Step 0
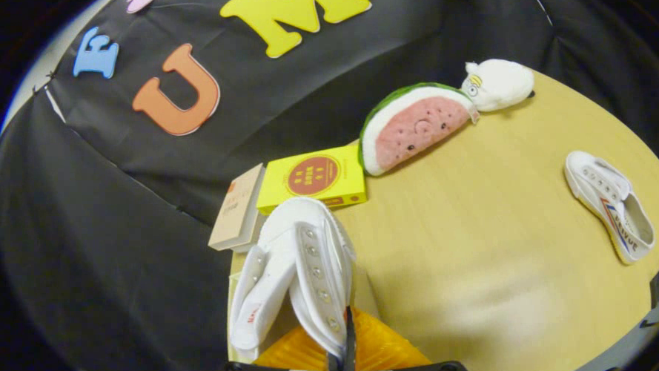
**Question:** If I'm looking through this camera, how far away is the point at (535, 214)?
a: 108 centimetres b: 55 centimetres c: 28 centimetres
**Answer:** c

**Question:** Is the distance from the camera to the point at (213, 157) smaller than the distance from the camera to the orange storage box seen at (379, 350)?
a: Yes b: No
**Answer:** b

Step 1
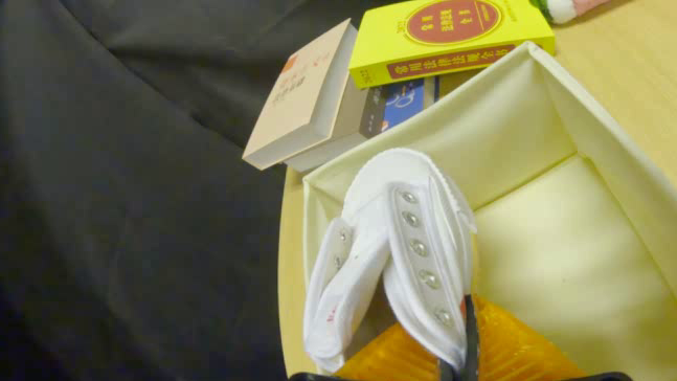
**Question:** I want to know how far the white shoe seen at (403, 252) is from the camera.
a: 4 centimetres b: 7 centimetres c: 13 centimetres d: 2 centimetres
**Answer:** c

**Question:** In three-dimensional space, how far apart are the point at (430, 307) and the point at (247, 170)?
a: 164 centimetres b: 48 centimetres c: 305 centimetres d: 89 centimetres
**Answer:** d

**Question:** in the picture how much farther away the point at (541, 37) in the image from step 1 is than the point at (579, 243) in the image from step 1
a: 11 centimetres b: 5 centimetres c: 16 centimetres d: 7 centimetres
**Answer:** d

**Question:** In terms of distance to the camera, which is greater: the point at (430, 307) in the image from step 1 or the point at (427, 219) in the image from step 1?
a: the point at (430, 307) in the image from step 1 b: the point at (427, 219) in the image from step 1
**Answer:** b

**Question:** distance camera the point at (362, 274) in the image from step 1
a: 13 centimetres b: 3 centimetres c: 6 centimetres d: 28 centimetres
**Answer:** a

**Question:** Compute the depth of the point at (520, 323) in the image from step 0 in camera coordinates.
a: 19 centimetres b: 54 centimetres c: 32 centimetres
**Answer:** a

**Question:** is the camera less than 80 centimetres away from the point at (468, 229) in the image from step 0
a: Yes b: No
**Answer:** a

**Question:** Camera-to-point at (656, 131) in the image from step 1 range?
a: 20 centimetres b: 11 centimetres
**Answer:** a

